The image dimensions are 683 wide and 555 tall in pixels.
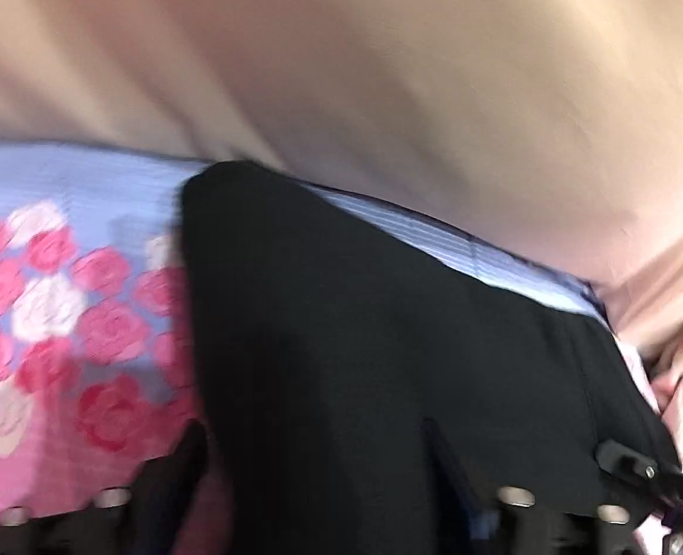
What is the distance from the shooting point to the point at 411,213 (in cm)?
32.1

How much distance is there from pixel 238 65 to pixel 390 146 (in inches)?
4.21

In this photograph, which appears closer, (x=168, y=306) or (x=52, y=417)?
(x=52, y=417)

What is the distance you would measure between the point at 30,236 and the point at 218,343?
0.436 ft

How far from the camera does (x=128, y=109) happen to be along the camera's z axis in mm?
197

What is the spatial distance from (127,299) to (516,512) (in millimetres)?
171

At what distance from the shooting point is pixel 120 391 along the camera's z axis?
4.63 inches

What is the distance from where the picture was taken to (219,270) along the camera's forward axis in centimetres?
14.0

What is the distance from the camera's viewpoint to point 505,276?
347 millimetres

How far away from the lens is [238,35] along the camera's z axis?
0.516 feet

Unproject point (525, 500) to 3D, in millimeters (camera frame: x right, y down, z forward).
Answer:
(49, 54, 72)

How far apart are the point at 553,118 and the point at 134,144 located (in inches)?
11.01

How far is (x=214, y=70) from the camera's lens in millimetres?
179

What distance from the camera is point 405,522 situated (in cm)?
8.4

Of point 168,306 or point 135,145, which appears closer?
point 168,306

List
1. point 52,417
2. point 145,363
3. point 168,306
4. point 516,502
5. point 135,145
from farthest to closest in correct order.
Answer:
point 135,145, point 168,306, point 145,363, point 52,417, point 516,502

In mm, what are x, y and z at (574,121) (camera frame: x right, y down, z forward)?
(148, -104, 182)

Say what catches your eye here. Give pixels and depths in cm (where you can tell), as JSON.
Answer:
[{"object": "black fleece-lined pants", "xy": [369, 348]}, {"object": "beige cloth", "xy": [310, 53], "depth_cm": 16.7}]
